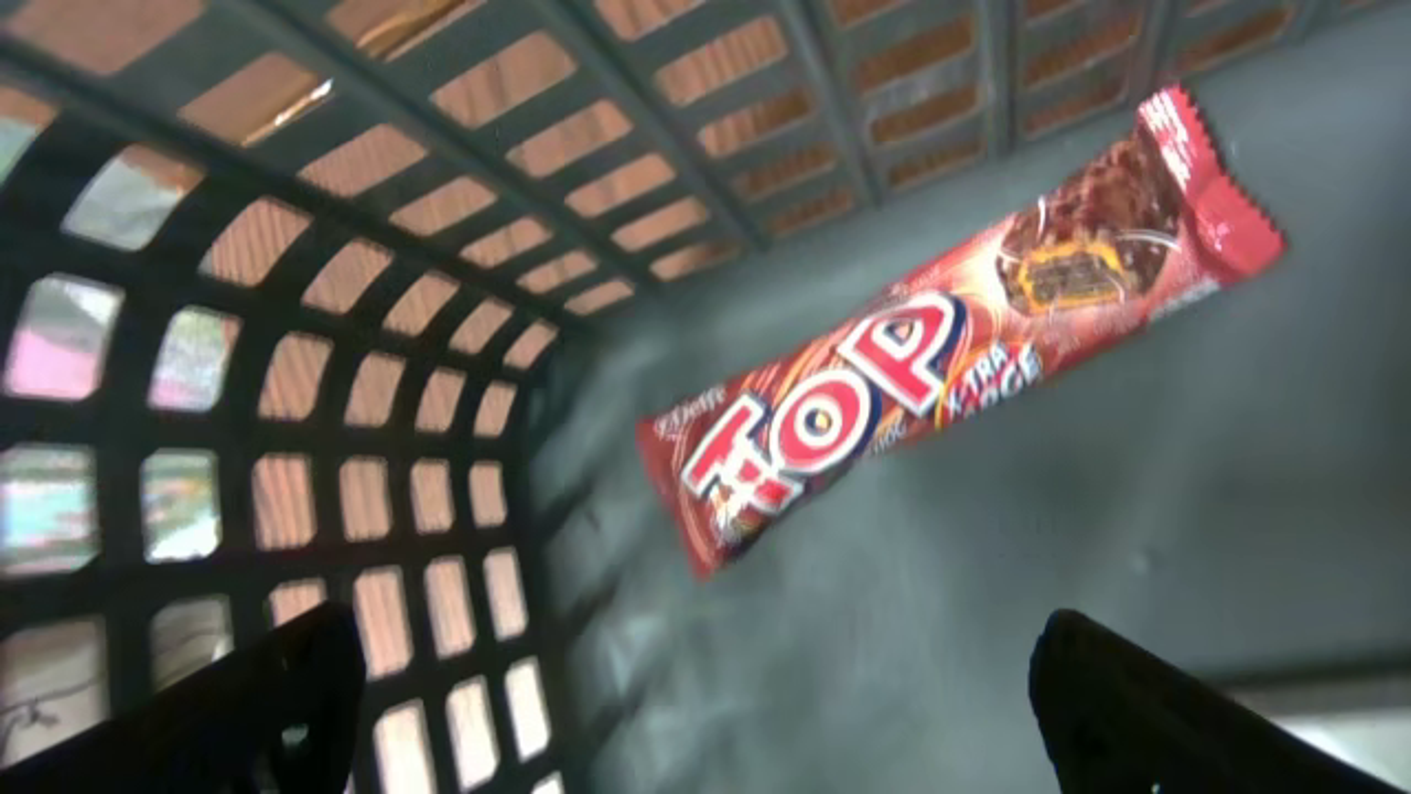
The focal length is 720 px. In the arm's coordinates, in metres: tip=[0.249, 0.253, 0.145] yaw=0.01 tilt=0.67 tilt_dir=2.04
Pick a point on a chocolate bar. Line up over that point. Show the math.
Chocolate bar: pixel (1149, 232)
Going straight down, the gripper lands at: (846, 564)
Gap right in the picture ≈ 0.082 m
Gap up in the picture ≈ 0.090 m
Picture right, in the arm's axes = (cos(yaw), sin(yaw)) = (cos(0.01), sin(0.01)) = (1.000, 0.010)
Picture up, in the arm's axes = (-sin(yaw), cos(yaw)) = (-0.010, 1.000)
Move = gap right × picture right + gap up × picture up = 0.082 × (1.000, 0.010) + 0.090 × (-0.010, 1.000) = (0.081, 0.091) m
New position = tip + move = (0.249, 0.253) + (0.081, 0.091) = (0.330, 0.344) m
Distance to move = √(0.081² + 0.091²) = 0.122 m
Lined up already (within 0.02 m)? 0.122 ≥ 0.02, so no
